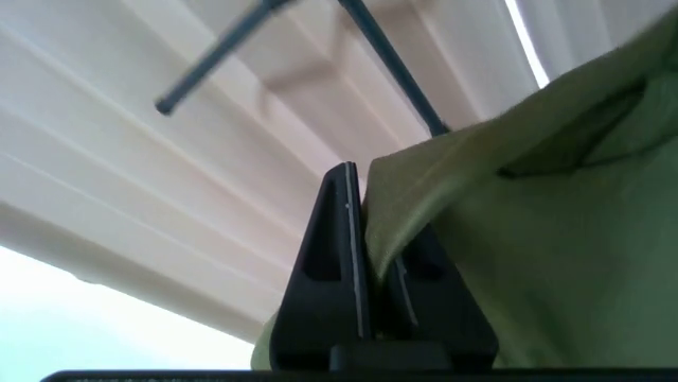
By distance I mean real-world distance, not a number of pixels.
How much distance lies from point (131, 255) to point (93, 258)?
0.282ft

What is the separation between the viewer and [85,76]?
63.3 cm

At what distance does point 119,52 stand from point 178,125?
0.17m

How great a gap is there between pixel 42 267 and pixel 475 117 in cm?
103.1

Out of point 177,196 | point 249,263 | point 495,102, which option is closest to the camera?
point 495,102

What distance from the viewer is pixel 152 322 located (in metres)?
1.06

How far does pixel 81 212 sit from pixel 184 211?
21.5 centimetres

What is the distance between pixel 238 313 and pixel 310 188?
1.909 feet

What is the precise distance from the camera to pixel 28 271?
0.79m

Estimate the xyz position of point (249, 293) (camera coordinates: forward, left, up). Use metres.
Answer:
(1.120, 0.277, -0.335)

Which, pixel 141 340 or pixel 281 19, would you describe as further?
pixel 141 340

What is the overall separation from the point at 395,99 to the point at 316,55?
0.542 ft

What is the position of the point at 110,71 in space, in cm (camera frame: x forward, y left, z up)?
(63.5, 41.3, 21.7)

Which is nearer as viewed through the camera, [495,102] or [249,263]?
[495,102]

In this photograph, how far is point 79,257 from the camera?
85.1cm

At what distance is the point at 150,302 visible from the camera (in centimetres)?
101.2

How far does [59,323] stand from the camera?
2.902 feet

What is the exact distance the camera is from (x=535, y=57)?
0.59 metres

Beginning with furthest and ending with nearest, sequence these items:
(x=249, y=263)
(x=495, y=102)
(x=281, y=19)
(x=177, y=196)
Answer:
(x=249, y=263) → (x=177, y=196) → (x=495, y=102) → (x=281, y=19)

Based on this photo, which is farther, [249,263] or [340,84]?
[249,263]

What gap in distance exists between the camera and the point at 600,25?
0.55 metres

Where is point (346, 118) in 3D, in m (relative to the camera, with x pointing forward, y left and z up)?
(0.698, -0.023, 0.144)

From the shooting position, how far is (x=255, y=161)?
798 mm
